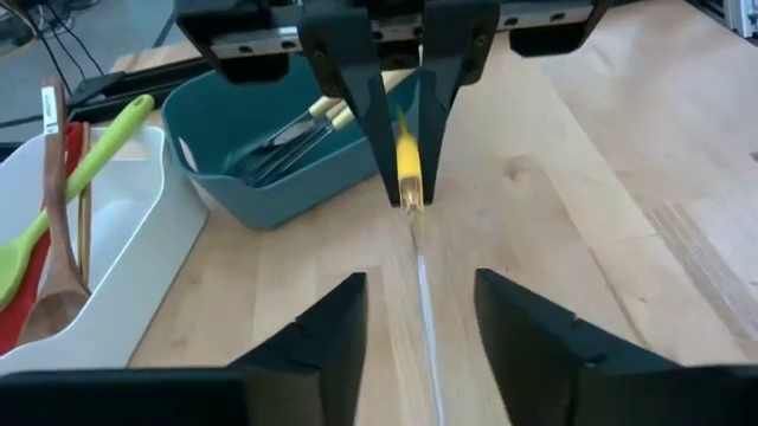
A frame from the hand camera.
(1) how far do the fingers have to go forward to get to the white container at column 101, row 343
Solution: about 9.8 centimetres
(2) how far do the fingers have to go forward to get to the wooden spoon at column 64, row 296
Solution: about 12.3 centimetres
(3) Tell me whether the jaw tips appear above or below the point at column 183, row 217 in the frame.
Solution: below
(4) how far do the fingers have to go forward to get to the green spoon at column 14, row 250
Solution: about 14.7 centimetres
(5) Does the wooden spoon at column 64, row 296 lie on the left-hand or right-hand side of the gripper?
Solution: left
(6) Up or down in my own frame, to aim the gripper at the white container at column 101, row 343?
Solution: down
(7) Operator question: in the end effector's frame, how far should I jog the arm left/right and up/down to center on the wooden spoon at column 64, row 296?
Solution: 22.3 centimetres left / 8.1 centimetres down
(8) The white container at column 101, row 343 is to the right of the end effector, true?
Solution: no
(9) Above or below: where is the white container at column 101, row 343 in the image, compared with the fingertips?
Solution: below
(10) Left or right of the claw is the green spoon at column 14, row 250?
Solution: left
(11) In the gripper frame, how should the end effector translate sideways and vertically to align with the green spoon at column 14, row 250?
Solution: 27.1 centimetres left / 5.9 centimetres down
